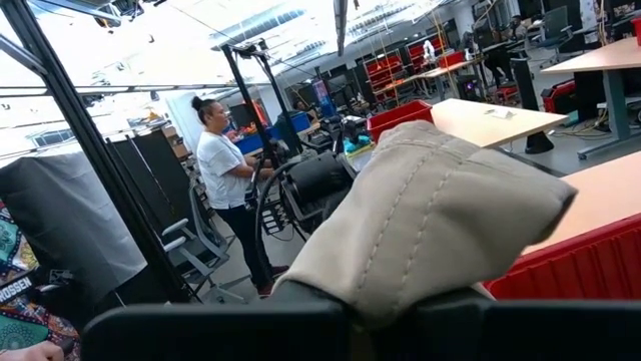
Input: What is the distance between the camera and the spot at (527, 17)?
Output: 4.12 metres
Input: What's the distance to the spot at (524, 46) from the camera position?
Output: 3.94 metres
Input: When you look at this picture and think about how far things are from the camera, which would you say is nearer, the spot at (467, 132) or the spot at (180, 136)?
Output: the spot at (467, 132)
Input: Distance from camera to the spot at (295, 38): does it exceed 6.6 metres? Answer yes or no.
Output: no
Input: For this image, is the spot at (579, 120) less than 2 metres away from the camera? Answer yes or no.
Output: no
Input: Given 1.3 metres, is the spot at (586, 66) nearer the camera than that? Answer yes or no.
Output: no
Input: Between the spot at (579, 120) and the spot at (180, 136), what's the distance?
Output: 4.73 metres
